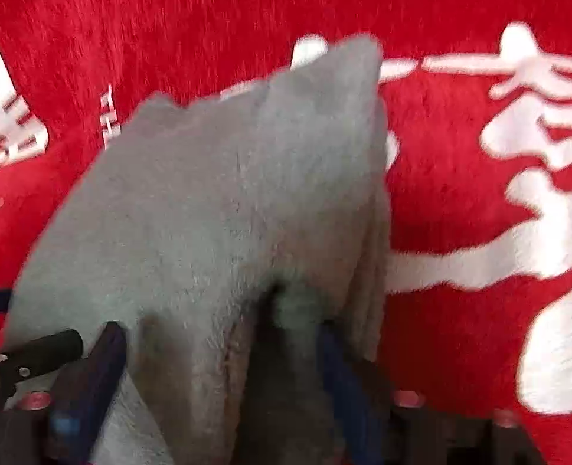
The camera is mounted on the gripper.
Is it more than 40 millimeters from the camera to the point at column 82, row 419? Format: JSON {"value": true}
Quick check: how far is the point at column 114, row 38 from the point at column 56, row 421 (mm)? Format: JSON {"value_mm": 386}
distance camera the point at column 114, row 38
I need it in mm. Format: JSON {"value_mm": 320}
